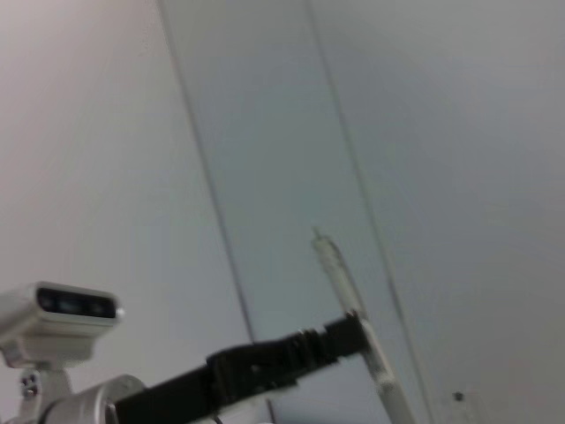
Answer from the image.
How much farther than the spot at (464, 365) is the spot at (294, 276) from the camera (mm)? Number only.
=> 220
2000 millimetres: is the spot at (176, 217) farther than that from the camera? Yes or no?
=> no
What's the distance to the spot at (107, 136) from the camera position (mm)? Number only.
=> 869
Can you tell me whether the spot at (68, 187) or the spot at (478, 118) is closer to the camera?
=> spot at (478, 118)
Determine the distance from the spot at (464, 365) to the spot at (81, 210). Measure in mm. Number only.
=> 588
What distance is there between the spot at (294, 276) and the spot at (107, 136) (mm)? Number only.
=> 380
